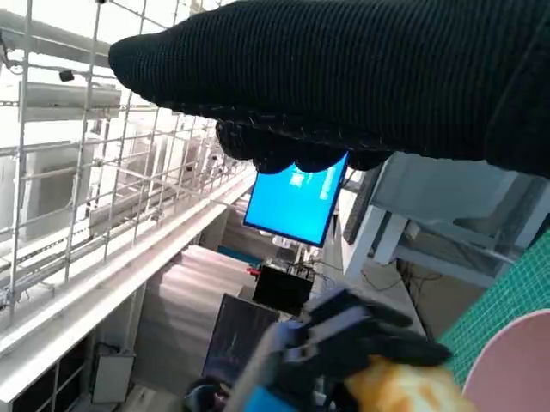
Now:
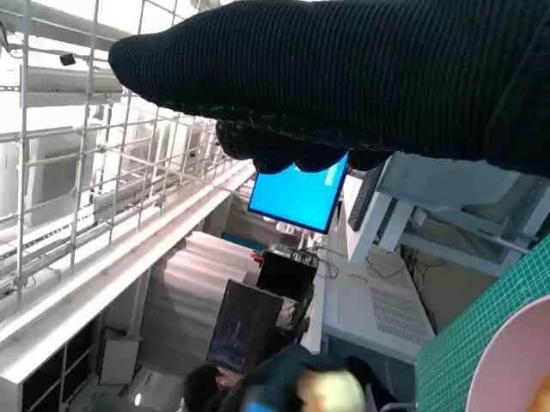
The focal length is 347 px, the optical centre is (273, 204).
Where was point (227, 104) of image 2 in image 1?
on the gripper
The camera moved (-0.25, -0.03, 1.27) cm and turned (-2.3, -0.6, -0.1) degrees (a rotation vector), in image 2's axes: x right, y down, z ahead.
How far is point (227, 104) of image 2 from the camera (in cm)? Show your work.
Same point in image 1: it moves with the camera, so can't triangulate
Estimated depth ≈ 7.3 cm
